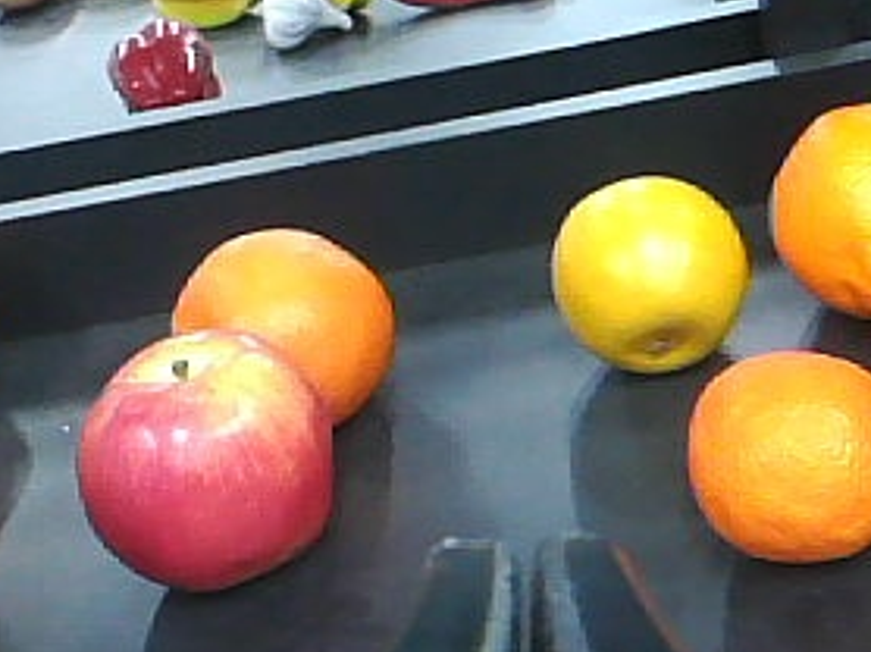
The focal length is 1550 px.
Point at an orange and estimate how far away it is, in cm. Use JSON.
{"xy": [794, 434], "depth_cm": 51.5}
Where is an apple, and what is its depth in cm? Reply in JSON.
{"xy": [202, 459], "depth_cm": 55.5}
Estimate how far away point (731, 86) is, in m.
0.79
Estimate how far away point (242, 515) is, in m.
0.56
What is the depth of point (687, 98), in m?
0.80
